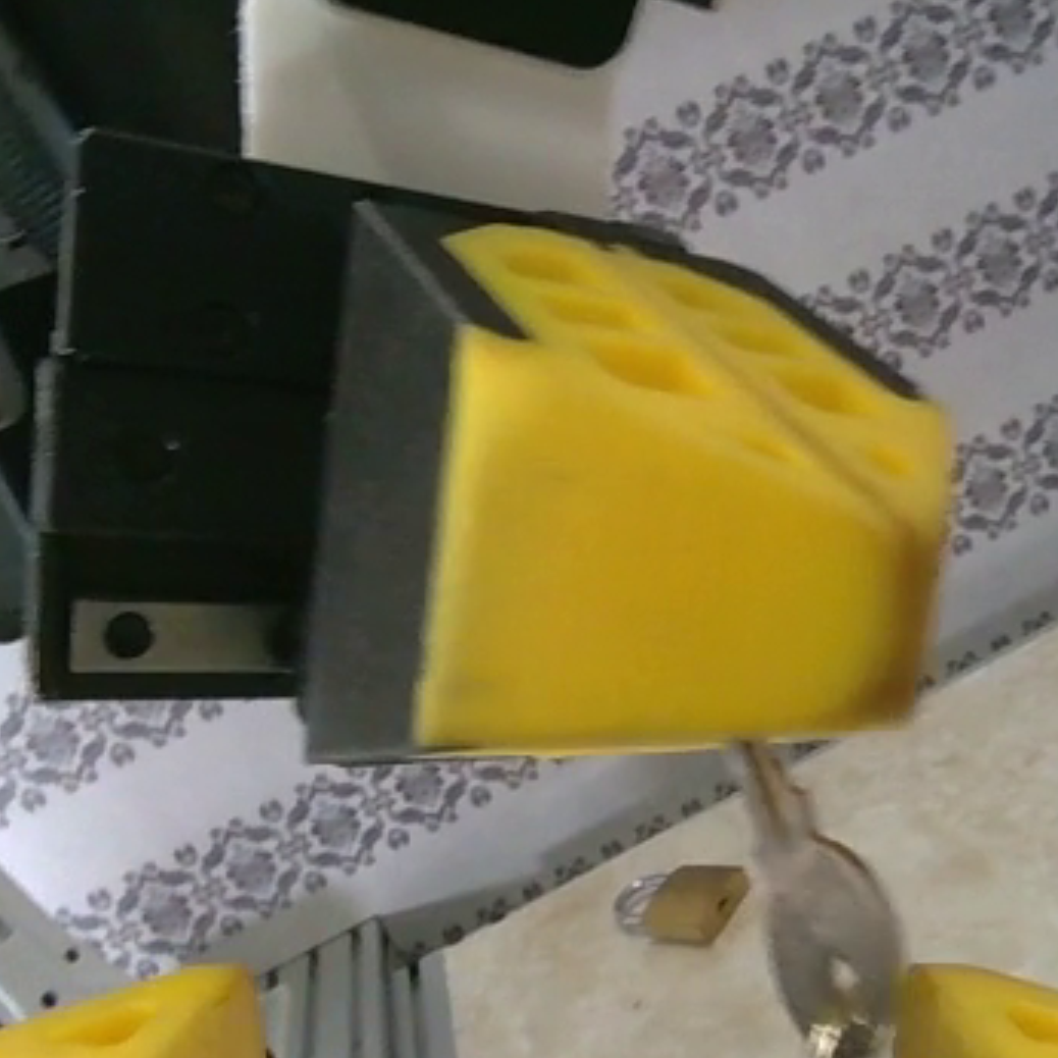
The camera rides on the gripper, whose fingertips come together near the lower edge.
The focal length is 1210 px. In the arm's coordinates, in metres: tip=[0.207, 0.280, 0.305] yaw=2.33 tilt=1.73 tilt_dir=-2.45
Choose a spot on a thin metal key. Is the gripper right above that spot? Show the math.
Thin metal key: pixel (833, 924)
Where the gripper would land: below the picture
Error right in the picture ≈ 0.021 m
Error up in the picture ≈ 0.001 m
Picture right, in the arm's axes = (cos(yaw), sin(yaw)) = (cos(2.33), sin(2.33)) = (-0.688, 0.725)
Picture up, in the arm's axes = (-sin(yaw), cos(yaw)) = (-0.725, -0.688)
Move = error right × picture right + error up × picture up = 0.021 × (-0.688, 0.725) + 0.001 × (-0.725, -0.688) = (-0.015, 0.015) m
Goal = tip + move = (0.207, 0.280) + (-0.015, 0.015) = (0.192, 0.295) m
Distance to move = √((-0.015)² + 0.015²) = 0.021 m
Lined up (within 0.02 m)? 0.021 ≥ 0.02, so no
